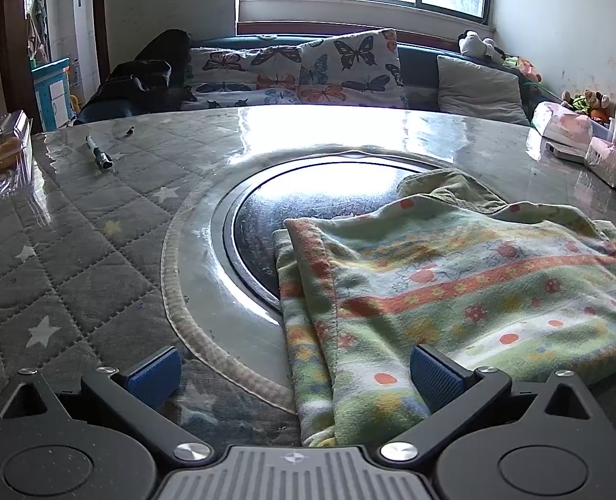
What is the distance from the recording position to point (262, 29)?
1.942m

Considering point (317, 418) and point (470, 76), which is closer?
point (317, 418)

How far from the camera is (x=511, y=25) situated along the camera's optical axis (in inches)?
83.21

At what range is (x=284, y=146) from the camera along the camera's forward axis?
0.384 meters

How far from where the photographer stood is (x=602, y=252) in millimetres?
230

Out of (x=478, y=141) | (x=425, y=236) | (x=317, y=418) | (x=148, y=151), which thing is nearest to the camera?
(x=317, y=418)

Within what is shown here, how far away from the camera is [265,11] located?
7.076 ft

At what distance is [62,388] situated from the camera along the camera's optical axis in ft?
0.254

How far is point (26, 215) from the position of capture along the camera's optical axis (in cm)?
26.1

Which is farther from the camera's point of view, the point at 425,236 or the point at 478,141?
the point at 478,141

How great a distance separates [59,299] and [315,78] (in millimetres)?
1798

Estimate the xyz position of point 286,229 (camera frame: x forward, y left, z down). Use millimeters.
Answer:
(243, 15, -14)

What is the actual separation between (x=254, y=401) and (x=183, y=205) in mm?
185

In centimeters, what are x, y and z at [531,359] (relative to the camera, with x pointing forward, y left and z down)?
(13.6, -10.4, 5.0)

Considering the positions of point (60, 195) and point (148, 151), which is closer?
point (60, 195)

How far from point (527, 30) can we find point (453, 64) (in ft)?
3.333

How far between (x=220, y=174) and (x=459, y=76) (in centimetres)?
203.1

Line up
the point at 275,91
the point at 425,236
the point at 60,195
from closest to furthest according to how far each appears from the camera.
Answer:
the point at 425,236, the point at 60,195, the point at 275,91

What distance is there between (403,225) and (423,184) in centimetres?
8.0

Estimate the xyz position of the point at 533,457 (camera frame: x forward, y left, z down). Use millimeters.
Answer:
(49, -43, 39)

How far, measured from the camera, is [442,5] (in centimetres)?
232.0

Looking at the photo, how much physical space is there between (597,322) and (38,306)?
342mm

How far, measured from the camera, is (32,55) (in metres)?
2.411
